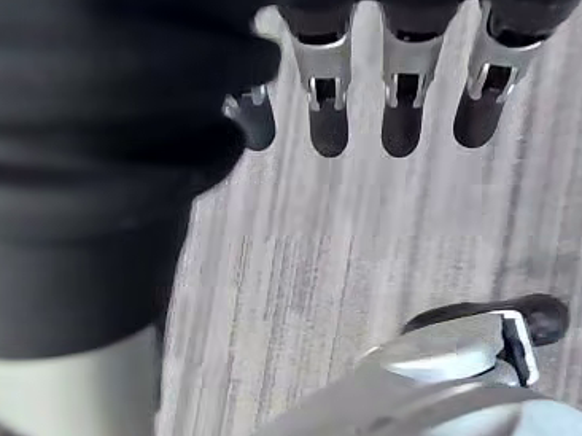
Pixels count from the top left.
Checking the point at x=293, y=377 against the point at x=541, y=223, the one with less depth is the point at x=541, y=223.
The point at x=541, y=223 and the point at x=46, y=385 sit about 21.8 inches from each other.
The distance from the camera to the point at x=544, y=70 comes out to 21.1 inches.
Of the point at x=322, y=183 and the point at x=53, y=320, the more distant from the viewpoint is the point at x=322, y=183.
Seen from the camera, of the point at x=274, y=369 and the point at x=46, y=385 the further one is the point at x=274, y=369.
